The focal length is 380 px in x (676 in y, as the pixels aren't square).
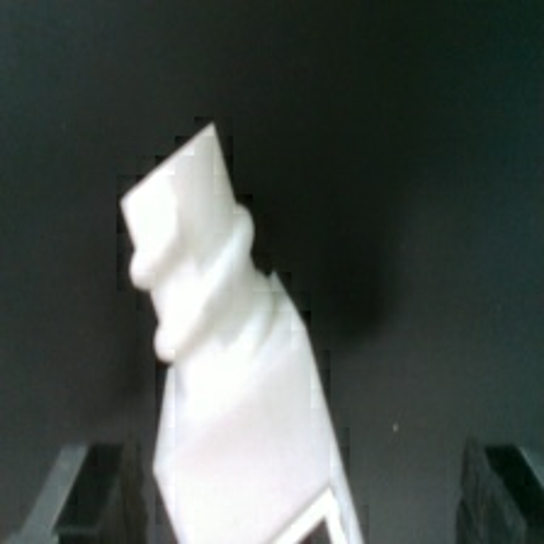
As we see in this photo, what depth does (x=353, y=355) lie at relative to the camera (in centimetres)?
10.5

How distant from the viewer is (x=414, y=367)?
0.357 feet

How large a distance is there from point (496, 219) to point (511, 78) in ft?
0.072

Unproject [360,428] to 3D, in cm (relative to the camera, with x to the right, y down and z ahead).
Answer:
(2.4, 2.5, 10.7)

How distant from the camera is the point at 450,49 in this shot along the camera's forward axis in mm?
102

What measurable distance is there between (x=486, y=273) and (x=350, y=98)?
50 mm

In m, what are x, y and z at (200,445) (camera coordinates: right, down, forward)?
(-0.013, 0.017, 0.065)

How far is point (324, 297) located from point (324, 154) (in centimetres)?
2.1

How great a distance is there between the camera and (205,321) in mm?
63

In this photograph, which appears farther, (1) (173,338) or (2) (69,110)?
(2) (69,110)

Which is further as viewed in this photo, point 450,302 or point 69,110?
point 450,302

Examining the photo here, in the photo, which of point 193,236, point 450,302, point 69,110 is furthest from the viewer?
point 450,302

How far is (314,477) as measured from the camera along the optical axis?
74 mm

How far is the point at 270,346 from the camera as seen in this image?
6.5cm

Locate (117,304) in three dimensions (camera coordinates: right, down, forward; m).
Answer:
(-0.038, 0.005, 0.092)

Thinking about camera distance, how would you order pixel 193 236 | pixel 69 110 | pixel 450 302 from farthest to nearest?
pixel 450 302, pixel 69 110, pixel 193 236

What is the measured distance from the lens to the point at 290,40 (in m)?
0.093

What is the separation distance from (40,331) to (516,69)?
5.05 inches

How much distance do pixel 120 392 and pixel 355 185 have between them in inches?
2.60

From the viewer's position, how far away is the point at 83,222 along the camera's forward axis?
0.088 meters

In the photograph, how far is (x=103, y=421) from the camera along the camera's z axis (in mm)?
94

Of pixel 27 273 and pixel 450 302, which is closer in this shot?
pixel 27 273
